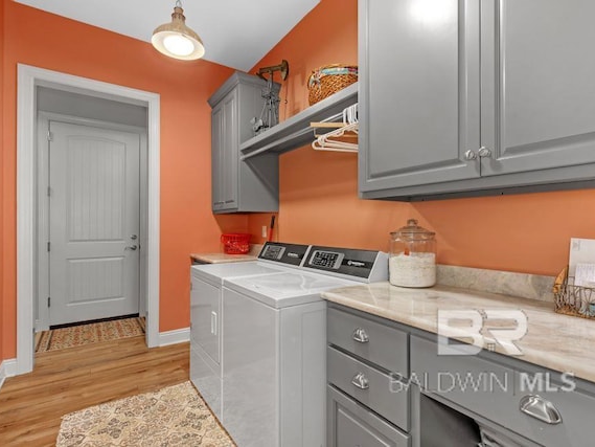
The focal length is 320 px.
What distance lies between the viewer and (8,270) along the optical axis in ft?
8.20

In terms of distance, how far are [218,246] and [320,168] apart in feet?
5.31

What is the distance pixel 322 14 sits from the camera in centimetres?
236

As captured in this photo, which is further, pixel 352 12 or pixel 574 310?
pixel 352 12

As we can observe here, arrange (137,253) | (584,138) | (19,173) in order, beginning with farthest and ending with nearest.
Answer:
(137,253) > (19,173) > (584,138)

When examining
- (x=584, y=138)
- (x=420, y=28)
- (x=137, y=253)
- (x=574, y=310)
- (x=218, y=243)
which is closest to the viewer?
(x=584, y=138)

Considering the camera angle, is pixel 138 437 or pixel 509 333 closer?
pixel 509 333

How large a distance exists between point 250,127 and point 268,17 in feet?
2.82

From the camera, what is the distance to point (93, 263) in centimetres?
397

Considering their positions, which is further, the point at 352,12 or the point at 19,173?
the point at 19,173

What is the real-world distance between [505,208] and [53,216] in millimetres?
4366

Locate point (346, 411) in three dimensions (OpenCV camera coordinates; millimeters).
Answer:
(198, 751, 1272)

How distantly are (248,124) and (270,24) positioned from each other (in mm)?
820

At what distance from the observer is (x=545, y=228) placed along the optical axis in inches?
45.5

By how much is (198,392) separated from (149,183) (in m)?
1.87

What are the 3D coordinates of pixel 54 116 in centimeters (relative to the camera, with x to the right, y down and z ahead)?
(-272, -120, 374)

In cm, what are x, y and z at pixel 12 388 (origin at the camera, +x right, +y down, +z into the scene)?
(-200, 116, 234)

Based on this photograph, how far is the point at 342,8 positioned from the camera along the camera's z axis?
2160mm

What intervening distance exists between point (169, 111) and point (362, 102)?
2.31m

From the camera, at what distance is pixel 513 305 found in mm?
1104

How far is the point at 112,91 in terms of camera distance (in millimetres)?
2871

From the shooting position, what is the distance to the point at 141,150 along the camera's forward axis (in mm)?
4180

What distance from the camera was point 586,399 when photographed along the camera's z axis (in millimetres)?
636
